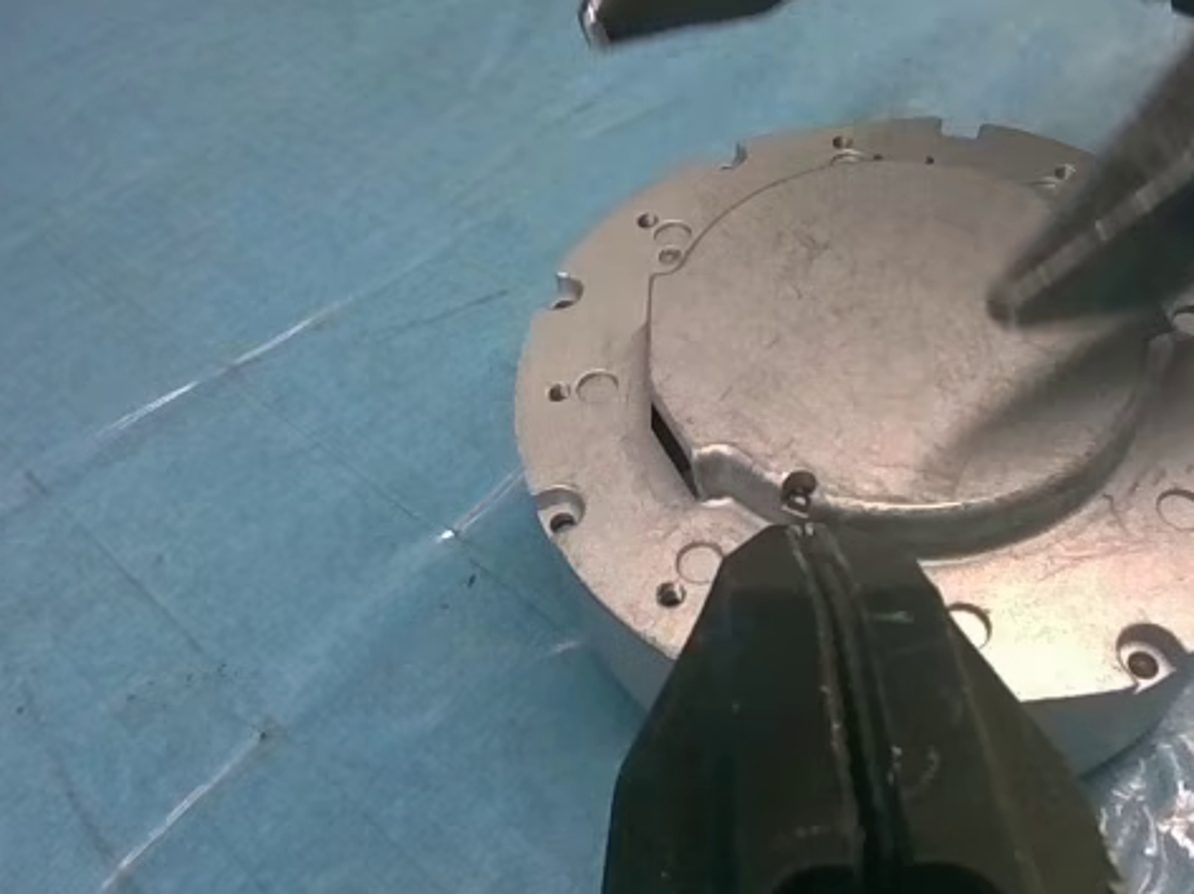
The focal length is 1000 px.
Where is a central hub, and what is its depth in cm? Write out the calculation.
Position in the image: (834, 372)
Edge pixels: (651, 301), (1147, 396)
Apparent span = √((1147 − 651)² + (396 − 301)²) = 505 px
Physical span ≈ 5.7 cm
Distance = focal length × physical span / apparent span = 1000 × 5.7 / 505 = 11.3 cm
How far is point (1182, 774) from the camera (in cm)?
12.3
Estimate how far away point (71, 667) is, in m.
0.144
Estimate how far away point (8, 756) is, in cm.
13.7
